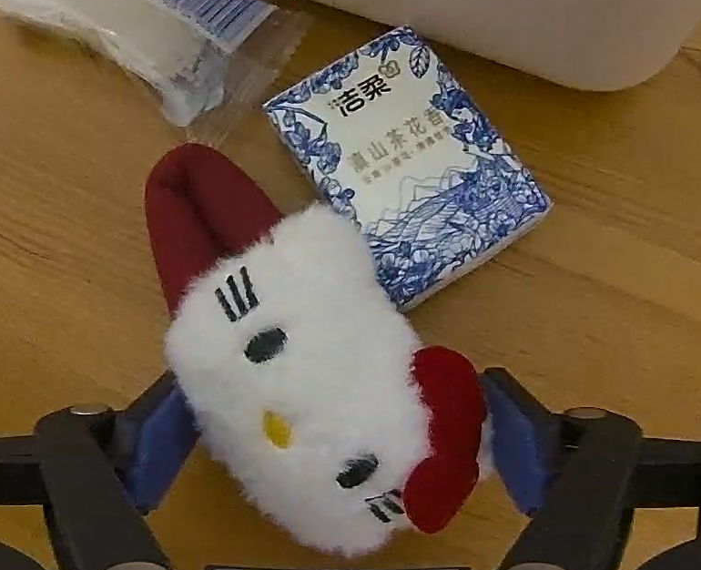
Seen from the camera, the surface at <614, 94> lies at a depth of 18.8 centimeters.
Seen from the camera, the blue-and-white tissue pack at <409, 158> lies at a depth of 16.5 centimeters.
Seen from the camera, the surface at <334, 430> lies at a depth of 11.5 centimeters.
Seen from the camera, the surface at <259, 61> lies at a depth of 18.7 centimeters.
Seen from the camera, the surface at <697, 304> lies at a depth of 17.3 centimeters.
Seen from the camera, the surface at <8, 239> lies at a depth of 18.8 centimeters.
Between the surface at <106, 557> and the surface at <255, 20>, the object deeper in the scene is the surface at <255, 20>.
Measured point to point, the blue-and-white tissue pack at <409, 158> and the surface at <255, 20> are 6.6 centimeters apart.
